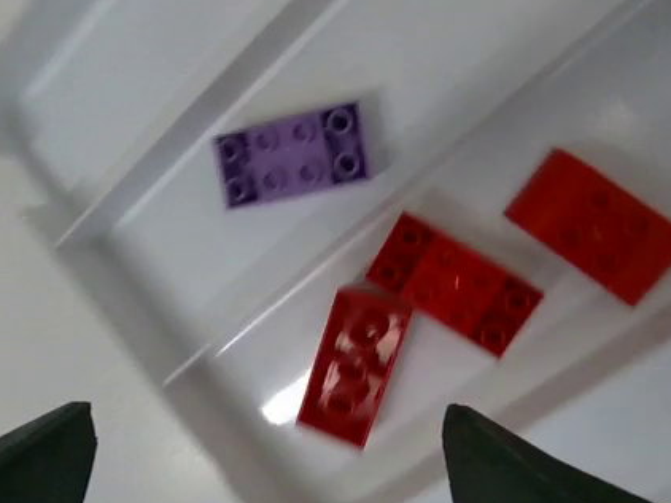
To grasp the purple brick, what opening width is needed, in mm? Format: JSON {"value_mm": 31}
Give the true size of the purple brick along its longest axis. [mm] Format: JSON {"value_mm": 62}
